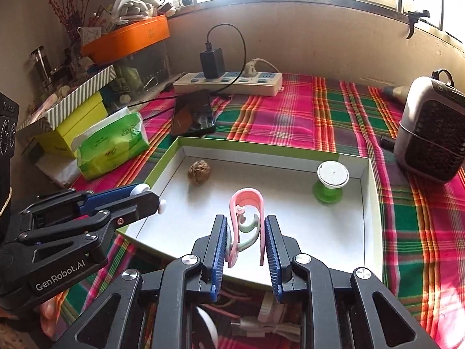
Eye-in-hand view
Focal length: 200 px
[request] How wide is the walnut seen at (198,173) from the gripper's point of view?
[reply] 2.9cm.
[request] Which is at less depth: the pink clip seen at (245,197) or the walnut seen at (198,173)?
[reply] The pink clip.
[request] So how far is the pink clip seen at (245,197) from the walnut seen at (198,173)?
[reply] 11.1cm.
